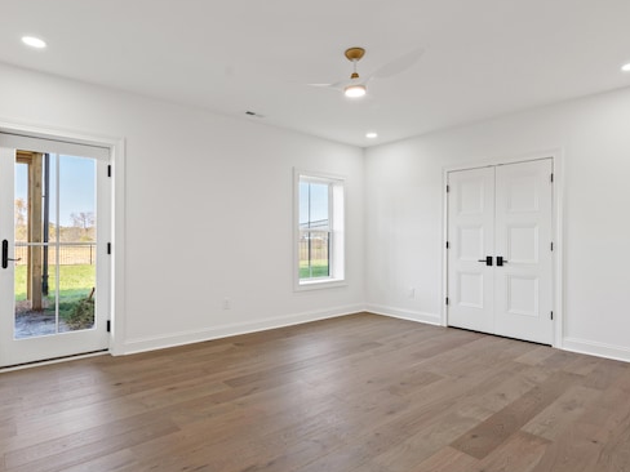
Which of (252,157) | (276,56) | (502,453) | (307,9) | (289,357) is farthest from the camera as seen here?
(252,157)

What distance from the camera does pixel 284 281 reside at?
528 centimetres

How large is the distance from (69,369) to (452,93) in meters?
4.50

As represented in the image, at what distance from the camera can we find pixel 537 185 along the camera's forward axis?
4.46 metres

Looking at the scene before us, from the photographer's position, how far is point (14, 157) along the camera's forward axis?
11.1ft

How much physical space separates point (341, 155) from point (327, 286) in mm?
2020

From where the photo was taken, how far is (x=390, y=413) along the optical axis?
263cm

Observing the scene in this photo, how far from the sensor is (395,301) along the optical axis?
19.3 ft

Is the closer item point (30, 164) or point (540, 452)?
point (540, 452)

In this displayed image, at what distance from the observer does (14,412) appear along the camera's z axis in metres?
2.58

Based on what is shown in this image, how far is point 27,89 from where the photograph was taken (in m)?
3.42

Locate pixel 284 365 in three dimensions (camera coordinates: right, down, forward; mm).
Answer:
(-285, 1212, 3608)

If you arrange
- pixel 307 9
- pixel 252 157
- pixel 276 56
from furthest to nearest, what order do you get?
pixel 252 157 > pixel 276 56 > pixel 307 9

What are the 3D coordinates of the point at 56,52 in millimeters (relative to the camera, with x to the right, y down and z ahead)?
(-2083, -1477, 3137)

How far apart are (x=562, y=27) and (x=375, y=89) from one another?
1588mm

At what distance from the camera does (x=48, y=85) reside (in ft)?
11.5

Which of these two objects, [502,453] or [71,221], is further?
[71,221]

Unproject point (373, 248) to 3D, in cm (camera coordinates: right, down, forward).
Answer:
(93, 20, 623)

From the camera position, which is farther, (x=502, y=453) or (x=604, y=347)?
(x=604, y=347)

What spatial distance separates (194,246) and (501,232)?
3640 millimetres

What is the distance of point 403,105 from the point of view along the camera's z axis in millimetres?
4364

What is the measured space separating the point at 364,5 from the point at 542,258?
11.0 ft

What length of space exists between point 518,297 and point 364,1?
367 cm
